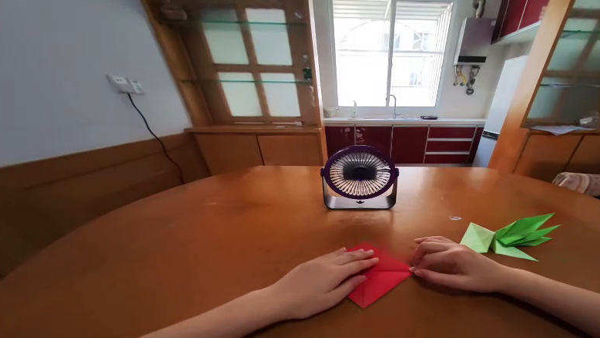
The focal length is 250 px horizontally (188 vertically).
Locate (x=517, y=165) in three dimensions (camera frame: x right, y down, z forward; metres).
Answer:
(1.618, -0.084, 1.553)

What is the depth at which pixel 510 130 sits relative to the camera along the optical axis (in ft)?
5.362

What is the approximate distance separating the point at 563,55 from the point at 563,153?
0.828 meters

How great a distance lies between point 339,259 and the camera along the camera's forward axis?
0.962ft

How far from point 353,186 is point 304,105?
1.629m

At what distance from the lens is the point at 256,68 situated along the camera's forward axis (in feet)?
6.696

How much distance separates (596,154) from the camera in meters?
1.405

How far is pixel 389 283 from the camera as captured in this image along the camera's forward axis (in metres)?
0.270

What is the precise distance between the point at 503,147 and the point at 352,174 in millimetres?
1853

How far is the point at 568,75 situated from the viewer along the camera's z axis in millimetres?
1503

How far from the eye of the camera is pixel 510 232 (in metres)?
0.321

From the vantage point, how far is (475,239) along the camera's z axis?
1.115ft

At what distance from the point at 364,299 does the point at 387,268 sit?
0.069 metres

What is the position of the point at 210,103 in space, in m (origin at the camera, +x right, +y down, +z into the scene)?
(-0.573, -0.575, 2.172)

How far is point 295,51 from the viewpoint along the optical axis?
1.873 meters

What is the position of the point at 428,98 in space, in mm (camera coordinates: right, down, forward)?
(1686, -1237, 3236)
